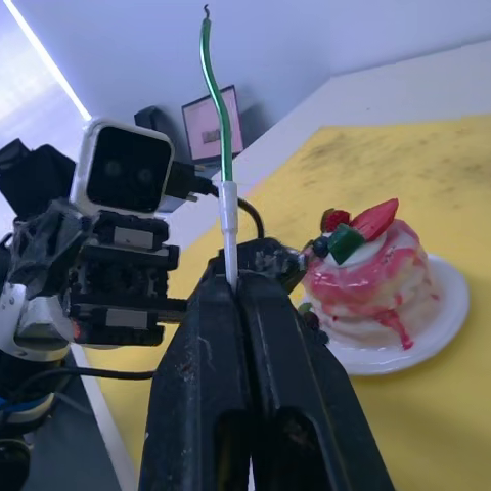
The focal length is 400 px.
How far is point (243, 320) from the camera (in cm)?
7.7
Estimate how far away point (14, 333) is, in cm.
29.0
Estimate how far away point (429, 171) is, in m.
0.41
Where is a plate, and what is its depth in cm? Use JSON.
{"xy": [359, 360], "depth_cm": 26.8}
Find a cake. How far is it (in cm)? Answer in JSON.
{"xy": [370, 286], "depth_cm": 24.8}
